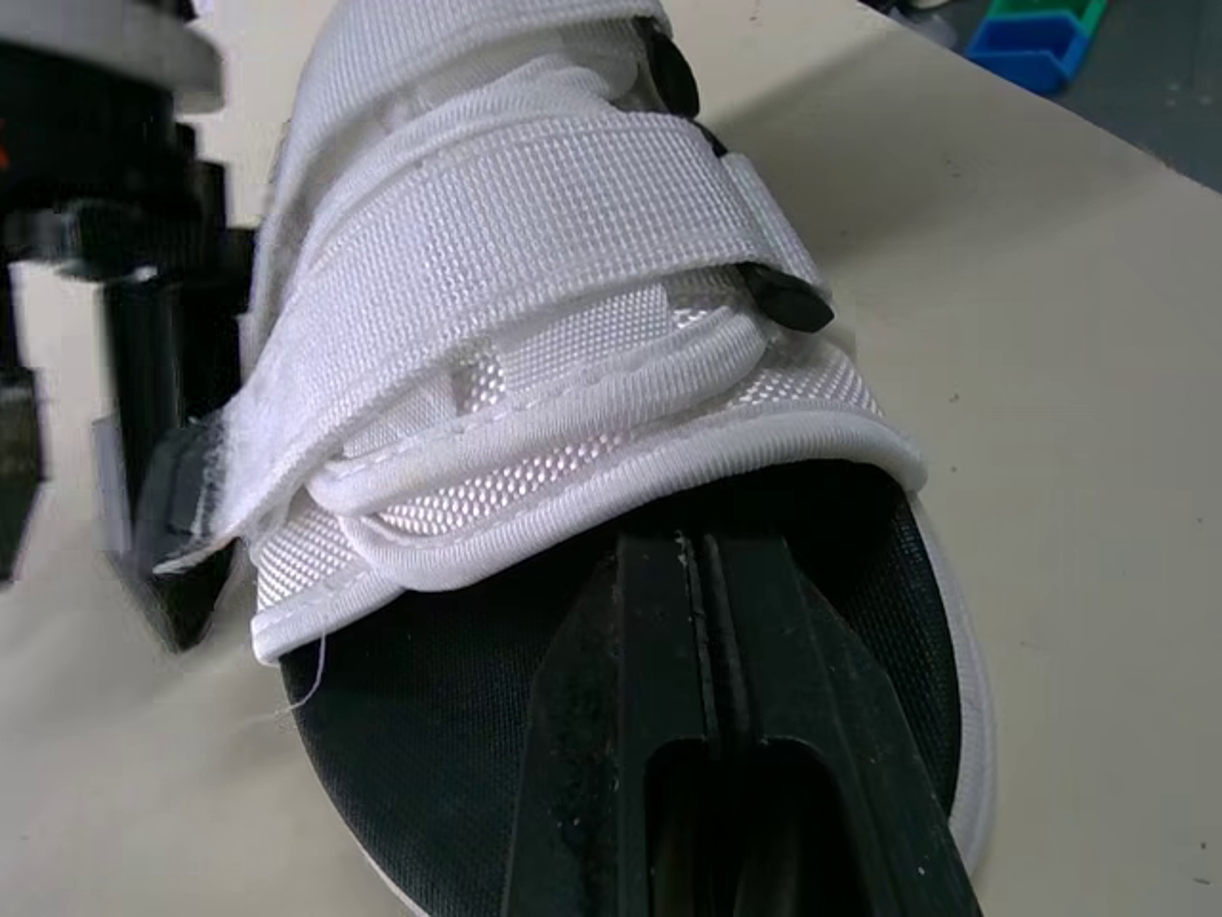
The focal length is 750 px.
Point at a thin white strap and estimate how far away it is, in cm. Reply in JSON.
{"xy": [537, 218], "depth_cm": 9.1}
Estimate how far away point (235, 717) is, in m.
0.141
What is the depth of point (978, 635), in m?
0.100
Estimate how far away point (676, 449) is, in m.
0.079
